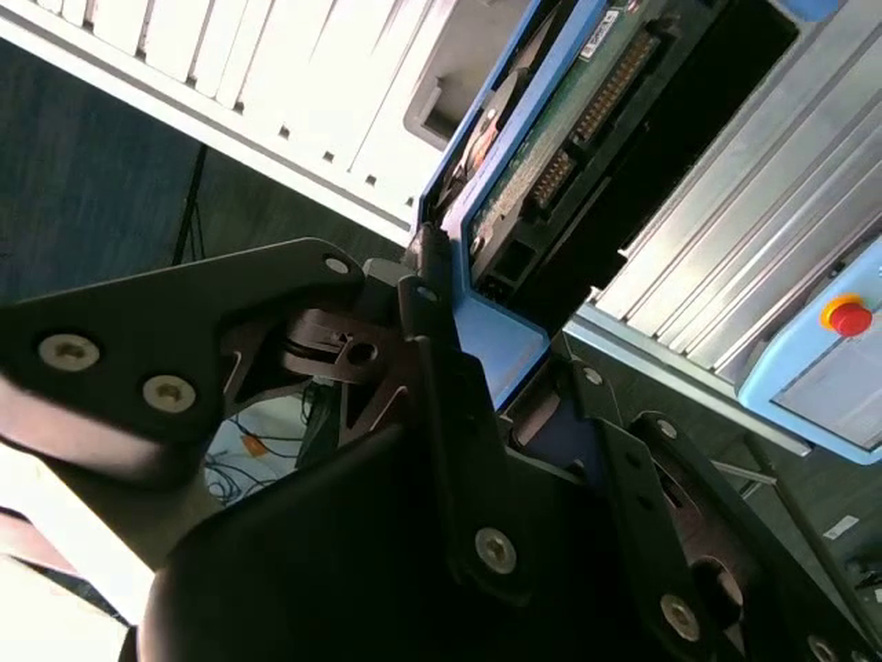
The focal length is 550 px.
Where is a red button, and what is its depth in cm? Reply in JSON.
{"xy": [849, 317], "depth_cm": 45.9}
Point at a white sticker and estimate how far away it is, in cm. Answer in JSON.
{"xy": [846, 523], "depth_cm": 190.2}
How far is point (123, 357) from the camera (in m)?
0.071
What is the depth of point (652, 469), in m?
0.100
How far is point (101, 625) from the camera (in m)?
0.303
